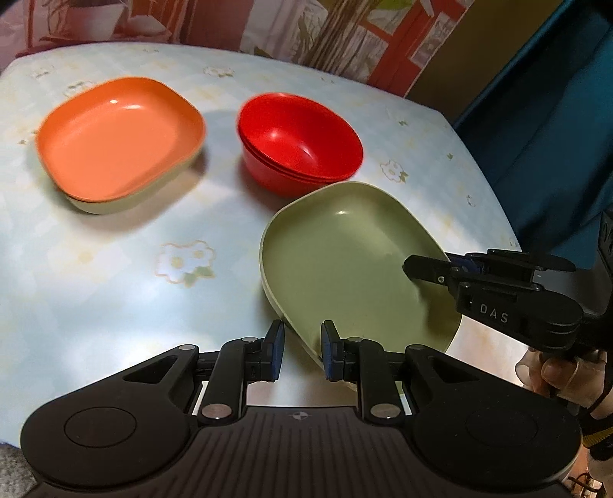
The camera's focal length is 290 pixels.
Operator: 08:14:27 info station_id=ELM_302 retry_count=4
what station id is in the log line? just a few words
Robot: it's ELM_302
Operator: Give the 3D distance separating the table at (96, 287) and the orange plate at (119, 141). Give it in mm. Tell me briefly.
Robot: 128 millimetres or so.
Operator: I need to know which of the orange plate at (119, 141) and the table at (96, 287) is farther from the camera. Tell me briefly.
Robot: The orange plate is further.
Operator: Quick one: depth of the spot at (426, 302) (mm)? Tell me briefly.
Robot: It's about 199 millimetres away.
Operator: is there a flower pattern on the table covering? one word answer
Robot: yes
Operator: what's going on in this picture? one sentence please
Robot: a black robot gripper is holding a green dish tilted over a table with a floral cloth, with an orange dish and a red one nearby.
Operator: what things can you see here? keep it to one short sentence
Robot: an orange bowl, a red bowl, a green bowl, a flowery tablecloth, a black gripper and another robot gripper.
